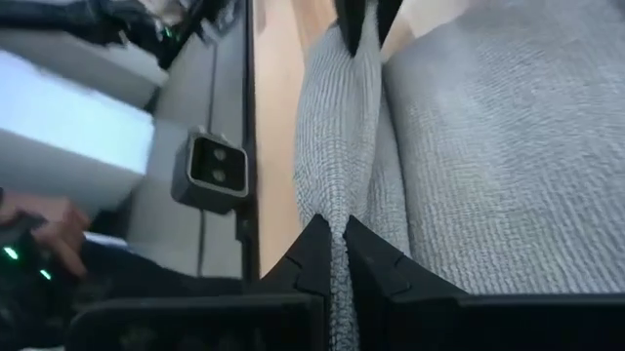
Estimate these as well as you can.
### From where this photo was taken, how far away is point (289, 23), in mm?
It's roughly 268 mm from the lens.

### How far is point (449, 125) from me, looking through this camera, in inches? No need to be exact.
Somewhere near 5 in.

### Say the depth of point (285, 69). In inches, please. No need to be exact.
The camera is 10 in from point (285, 69).

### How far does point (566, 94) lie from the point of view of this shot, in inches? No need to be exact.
Point (566, 94) sits about 4 in away.

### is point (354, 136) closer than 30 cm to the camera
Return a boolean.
true

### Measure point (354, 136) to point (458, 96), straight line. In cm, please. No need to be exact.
6 cm

